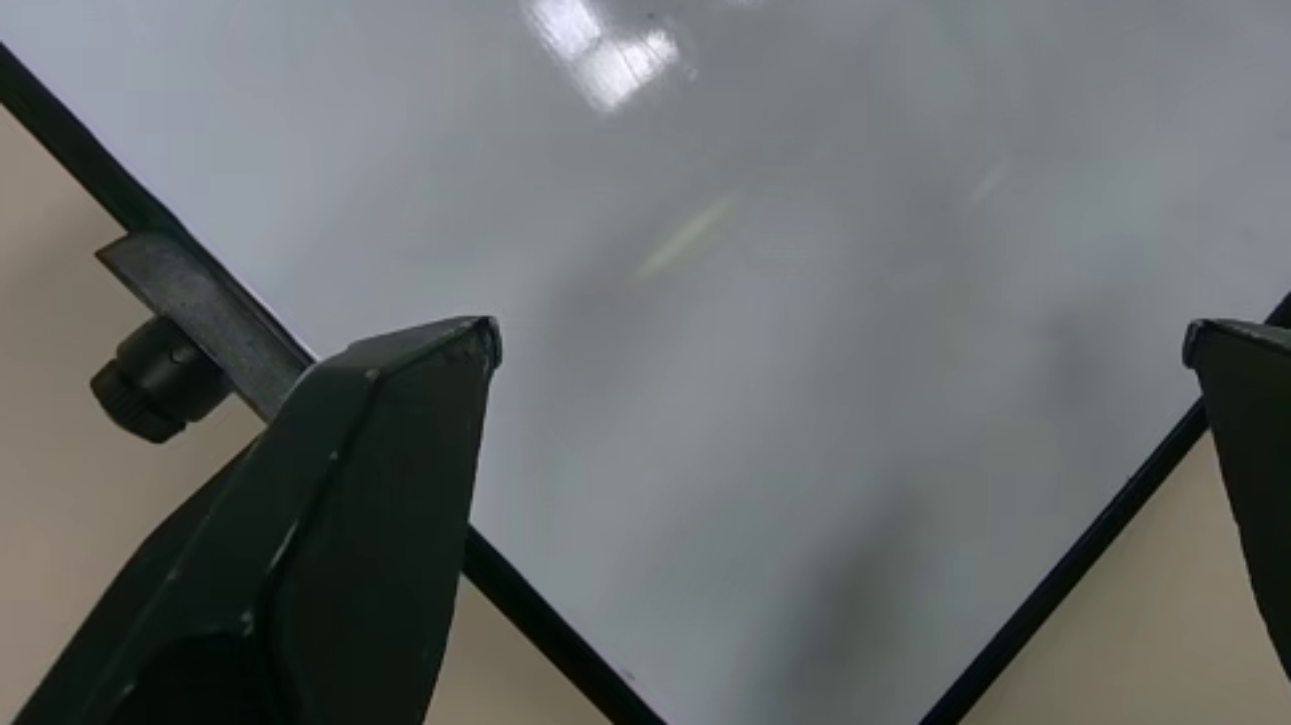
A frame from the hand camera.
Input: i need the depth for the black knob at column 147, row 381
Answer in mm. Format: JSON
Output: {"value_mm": 124}
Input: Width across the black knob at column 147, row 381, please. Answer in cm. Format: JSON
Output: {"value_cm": 1.4}
